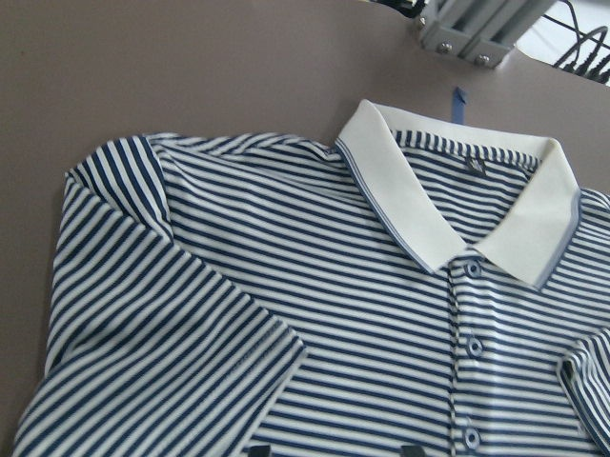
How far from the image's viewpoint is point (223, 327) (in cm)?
22.9

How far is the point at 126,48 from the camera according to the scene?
0.883ft

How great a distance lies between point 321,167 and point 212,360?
13.8 cm

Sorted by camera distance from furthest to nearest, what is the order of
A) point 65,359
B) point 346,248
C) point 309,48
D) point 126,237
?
point 309,48 > point 346,248 > point 126,237 > point 65,359

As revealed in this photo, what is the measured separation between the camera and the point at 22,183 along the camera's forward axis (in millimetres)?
226

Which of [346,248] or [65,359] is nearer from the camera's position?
[65,359]

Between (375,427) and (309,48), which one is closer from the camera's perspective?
(375,427)

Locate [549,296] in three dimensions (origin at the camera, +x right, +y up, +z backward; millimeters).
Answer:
(176, -48, -317)

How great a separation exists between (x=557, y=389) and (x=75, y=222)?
31.2 cm

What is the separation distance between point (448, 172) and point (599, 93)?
0.713 ft

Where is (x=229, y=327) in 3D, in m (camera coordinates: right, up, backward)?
(-0.039, -0.050, -0.230)

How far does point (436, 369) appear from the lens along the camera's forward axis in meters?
0.266

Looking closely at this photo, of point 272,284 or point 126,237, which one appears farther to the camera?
point 272,284

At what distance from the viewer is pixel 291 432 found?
0.743 ft

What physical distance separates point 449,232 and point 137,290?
198 mm

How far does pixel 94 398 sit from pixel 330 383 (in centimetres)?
11.7

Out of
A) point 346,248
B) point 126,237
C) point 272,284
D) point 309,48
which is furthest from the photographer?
point 309,48

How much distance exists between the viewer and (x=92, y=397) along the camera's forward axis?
198mm

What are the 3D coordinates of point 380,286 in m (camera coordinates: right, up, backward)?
(0.047, -0.035, -0.274)

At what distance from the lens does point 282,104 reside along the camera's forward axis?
0.294 m

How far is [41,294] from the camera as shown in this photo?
21.4 cm

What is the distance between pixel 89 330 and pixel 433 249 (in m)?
0.205

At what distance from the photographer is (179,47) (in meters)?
0.282
